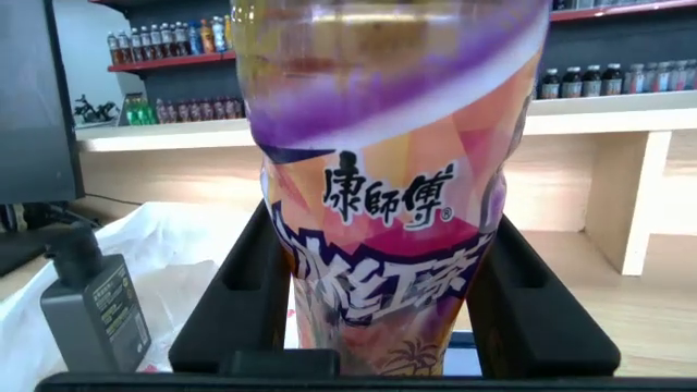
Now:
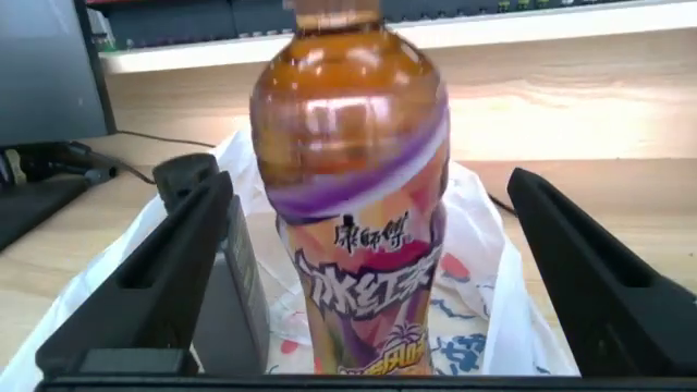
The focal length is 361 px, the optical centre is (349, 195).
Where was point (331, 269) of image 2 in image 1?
moved
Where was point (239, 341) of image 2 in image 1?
[94, 361]
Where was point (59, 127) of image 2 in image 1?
[40, 192]
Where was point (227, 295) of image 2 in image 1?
[82, 326]
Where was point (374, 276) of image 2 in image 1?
moved
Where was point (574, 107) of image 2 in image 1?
hidden
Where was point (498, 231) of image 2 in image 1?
hidden
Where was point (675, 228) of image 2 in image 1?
hidden
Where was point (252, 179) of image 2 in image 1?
[150, 241]
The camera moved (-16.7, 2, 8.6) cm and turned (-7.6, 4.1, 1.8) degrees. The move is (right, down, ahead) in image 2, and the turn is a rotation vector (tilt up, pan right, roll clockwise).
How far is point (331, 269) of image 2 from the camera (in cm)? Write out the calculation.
In image 1: it moved, so can't triangulate
Depth by eye ≈ 11.8 cm
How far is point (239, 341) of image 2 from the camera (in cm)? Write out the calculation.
In image 1: (94, 361)
Lens distortion: small
Without the rotation = (94, 361) rotated by (7.6, -4.1, -1.8) degrees = (73, 321)
Shift in x = 73 − 239 = -166 px
Pixels from centre = 73 − 349 = -276 px
Depth = (focal length × move right − pixels from centre × move ahead) / shift = (361 × (-16.7) − (-276) × 8.6) / (-166) = (-6028.7 − (-2373.6)) / (-166) = -3655.1 / (-166) = 22.0 cm
